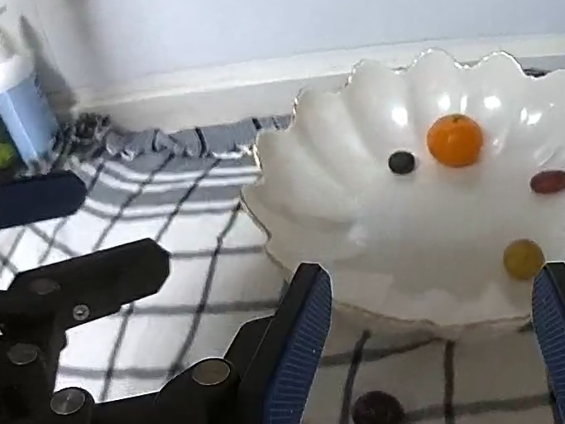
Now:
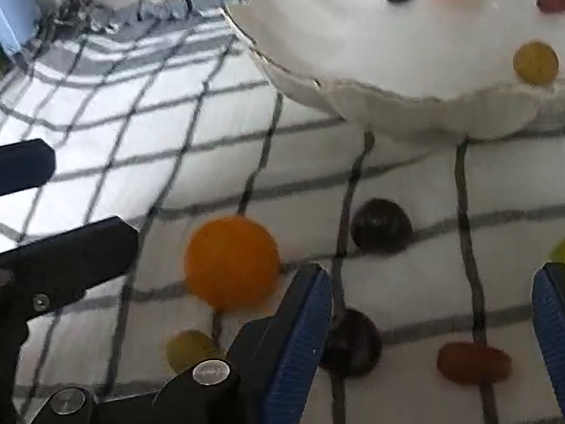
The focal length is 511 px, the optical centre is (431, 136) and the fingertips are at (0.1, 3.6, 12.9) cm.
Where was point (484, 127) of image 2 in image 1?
[471, 337]
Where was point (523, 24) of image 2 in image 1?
[515, 210]
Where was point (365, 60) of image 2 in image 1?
[367, 241]
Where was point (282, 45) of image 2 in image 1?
[292, 222]
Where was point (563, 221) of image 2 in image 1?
[537, 411]
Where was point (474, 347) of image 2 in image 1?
out of view
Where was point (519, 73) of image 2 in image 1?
[507, 270]
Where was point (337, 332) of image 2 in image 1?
out of view
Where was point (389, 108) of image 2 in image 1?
[388, 319]
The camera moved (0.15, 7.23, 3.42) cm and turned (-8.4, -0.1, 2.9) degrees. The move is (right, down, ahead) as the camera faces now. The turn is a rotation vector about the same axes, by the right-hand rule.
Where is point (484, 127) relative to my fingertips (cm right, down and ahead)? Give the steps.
Same point in image 1: (471, 337)
Lens distortion: too large to triangulate
Depth by eye ≈ 24.5 cm
Right of the camera = (x - centre x) × depth / focal length = (484 - 431) × 24.5 / 511 = 2.5 cm
Down from the camera = (y - centre y) × depth / focal length = (127 - 136) × 24.5 / 511 = -0.4 cm
Offset = (right, down, depth) - fingertips = (2.5, -0.4, 24.5) - (0.1, 3.6, 12.9) = (2.4, -4.0, 11.6) cm
Between the fingers? no
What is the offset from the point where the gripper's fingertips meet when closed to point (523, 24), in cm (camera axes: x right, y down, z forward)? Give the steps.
Same point in image 1: (515, 210)
Lens distortion: small
Without the rotation = (515, 210) rotated by (8.4, 0.1, -2.9) degrees = (517, 130)
Disparity in y = 130 - 24 = 106 px
Pixels from centre = 130 - 136 = -6 px
Depth = (focal length × move down - pixels from centre × move ahead) / disparity = (511 × 7.23 - (-6) × 3.42) / 106 = (3694.53 - (-20.52)) / 106 = 3715.05 / 106 = 35.0 cm
Right of the camera ≈ 6.4 cm
Down from the camera ≈ -7.9 cm
Offset = (right, down, depth) - fingertips = (6.4, -7.9, 35.0) - (0.1, 3.6, 12.9) = (6.3, -11.5, 22.1) cm
Between the fingers? no
